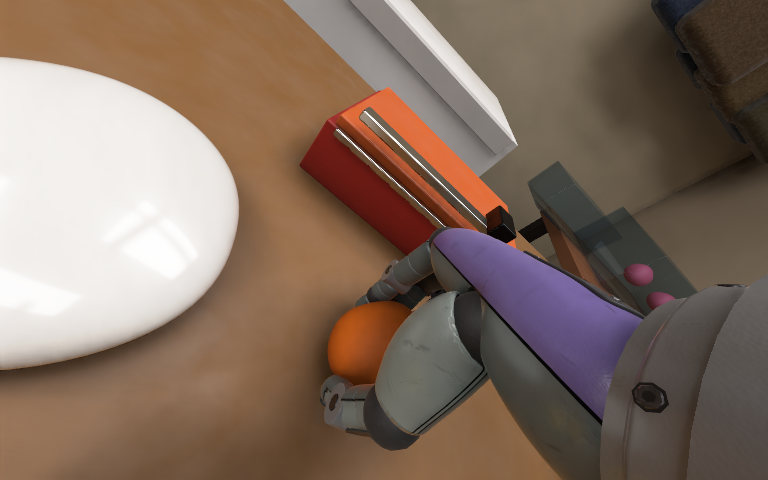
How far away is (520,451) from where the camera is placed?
229 millimetres

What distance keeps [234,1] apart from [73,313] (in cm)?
42.1

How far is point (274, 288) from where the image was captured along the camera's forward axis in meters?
0.17

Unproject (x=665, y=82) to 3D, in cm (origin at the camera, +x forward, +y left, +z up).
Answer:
(140.4, -146.4, 81.9)

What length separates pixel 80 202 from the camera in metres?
0.10

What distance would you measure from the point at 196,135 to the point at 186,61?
0.14 metres

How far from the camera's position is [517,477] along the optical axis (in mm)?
211

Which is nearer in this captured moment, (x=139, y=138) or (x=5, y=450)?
(x=5, y=450)

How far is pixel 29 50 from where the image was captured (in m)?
0.15

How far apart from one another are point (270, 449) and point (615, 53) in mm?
2063

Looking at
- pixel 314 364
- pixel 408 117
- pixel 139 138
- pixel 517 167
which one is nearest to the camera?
pixel 139 138

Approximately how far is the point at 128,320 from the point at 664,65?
2178 millimetres

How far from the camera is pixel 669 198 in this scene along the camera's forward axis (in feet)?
5.55

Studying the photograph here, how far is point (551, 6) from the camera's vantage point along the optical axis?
134.8cm

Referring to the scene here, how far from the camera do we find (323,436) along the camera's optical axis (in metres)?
0.14

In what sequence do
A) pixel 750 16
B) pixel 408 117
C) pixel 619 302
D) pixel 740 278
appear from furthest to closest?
1. pixel 740 278
2. pixel 750 16
3. pixel 408 117
4. pixel 619 302

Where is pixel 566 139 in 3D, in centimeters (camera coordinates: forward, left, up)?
(166.3, -112.4, 61.9)

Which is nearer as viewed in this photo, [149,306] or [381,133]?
[149,306]

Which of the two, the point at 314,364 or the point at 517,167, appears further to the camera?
the point at 517,167

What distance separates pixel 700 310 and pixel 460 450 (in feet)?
0.67

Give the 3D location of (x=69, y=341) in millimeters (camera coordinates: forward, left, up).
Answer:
(89, 103, -33)

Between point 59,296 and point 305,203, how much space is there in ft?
0.50

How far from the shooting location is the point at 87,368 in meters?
0.10
